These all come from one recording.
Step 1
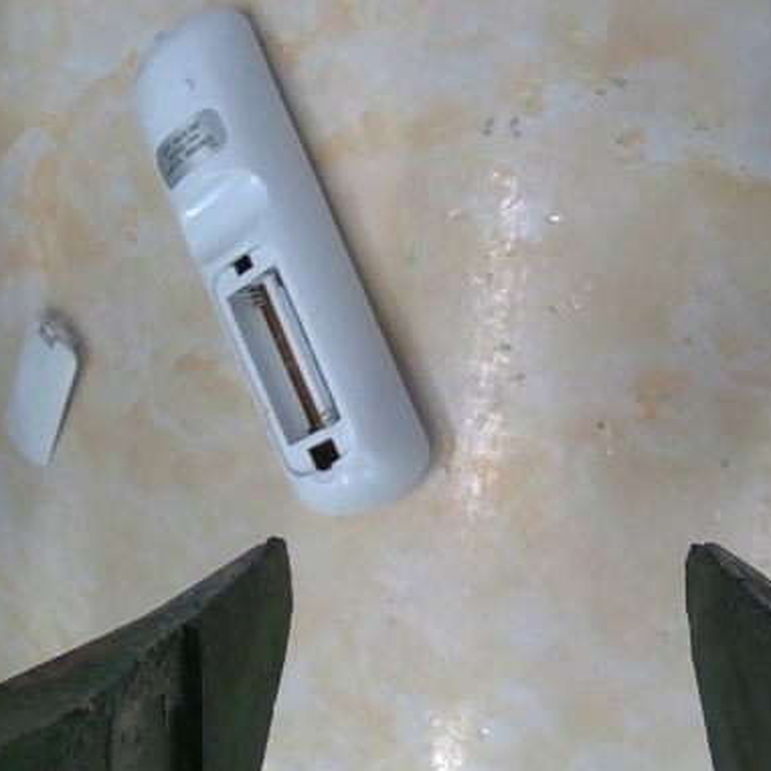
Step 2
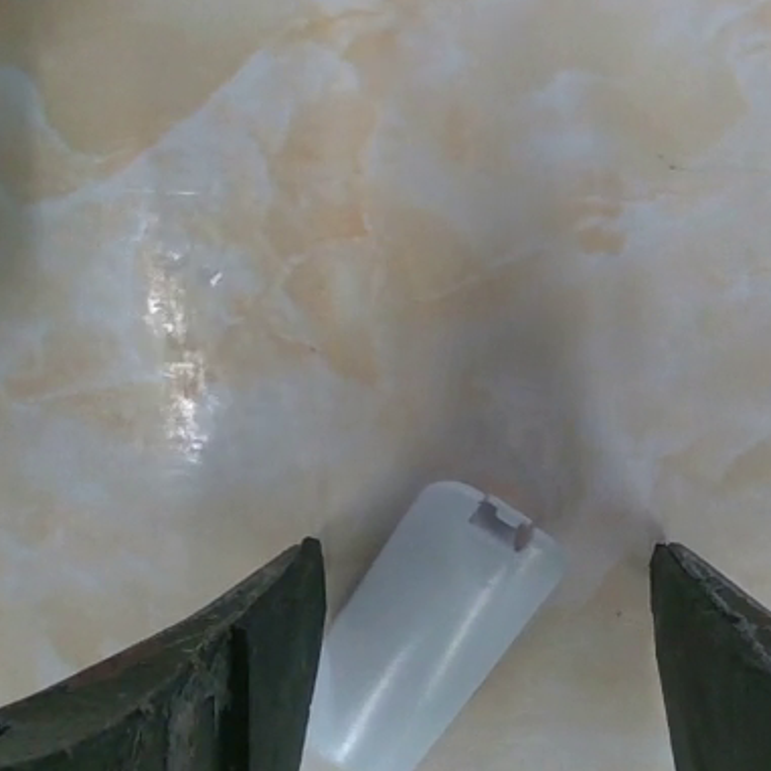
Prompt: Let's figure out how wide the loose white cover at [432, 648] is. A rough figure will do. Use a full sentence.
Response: The loose white cover at [432, 648] is approximately 28mm in width.

